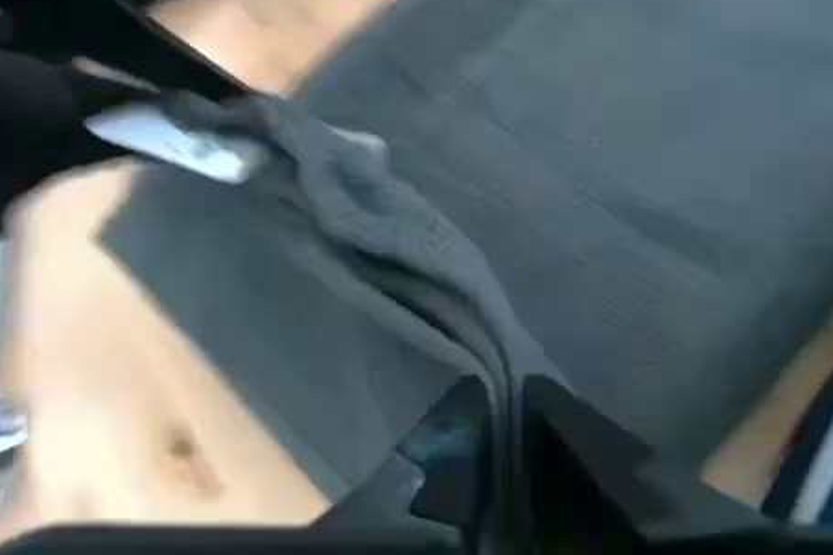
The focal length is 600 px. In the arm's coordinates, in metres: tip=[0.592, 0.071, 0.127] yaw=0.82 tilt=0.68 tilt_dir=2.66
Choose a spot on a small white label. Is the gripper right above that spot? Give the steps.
Small white label: at (133, 126)
Where the gripper would land: (551, 445)
Offset right in the picture ≈ -0.096 m
Offset up in the picture ≈ 0.074 m
Picture right, in the arm's axes = (cos(yaw), sin(yaw)) = (cos(0.82), sin(0.82)) = (0.682, 0.731)
Picture up, in the arm's axes = (-sin(yaw), cos(yaw)) = (-0.731, 0.682)
Move = offset right · picture right + offset up · picture up = -0.096 · (0.682, 0.731) + 0.074 · (-0.731, 0.682) = (-0.120, -0.020) m
Goal = tip + move = (0.592, 0.071) + (-0.120, -0.020) = (0.472, 0.051) m
Distance to move = √((-0.120)² + (-0.020)²) = 0.122 m
Lined up (within 0.02 m)? 0.122 ≥ 0.02, so no
